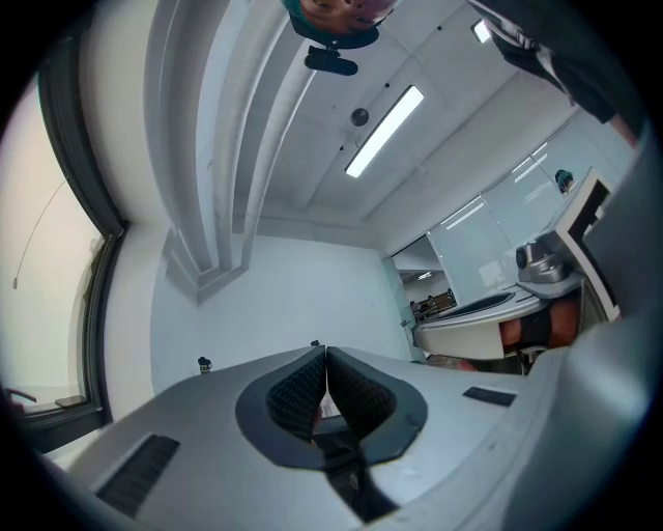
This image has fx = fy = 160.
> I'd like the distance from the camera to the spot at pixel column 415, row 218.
2.74 meters.
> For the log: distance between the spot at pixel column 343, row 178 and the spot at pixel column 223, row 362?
3.09 meters.
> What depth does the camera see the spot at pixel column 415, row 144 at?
2.10 meters.
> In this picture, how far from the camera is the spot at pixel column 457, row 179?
2.05 meters.
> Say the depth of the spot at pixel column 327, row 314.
2.01 meters.
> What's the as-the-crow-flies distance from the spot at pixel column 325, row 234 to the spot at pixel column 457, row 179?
2.53 meters.
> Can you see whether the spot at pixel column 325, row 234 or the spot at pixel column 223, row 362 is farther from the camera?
The spot at pixel column 325, row 234.
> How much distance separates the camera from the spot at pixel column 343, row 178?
2.55 meters.
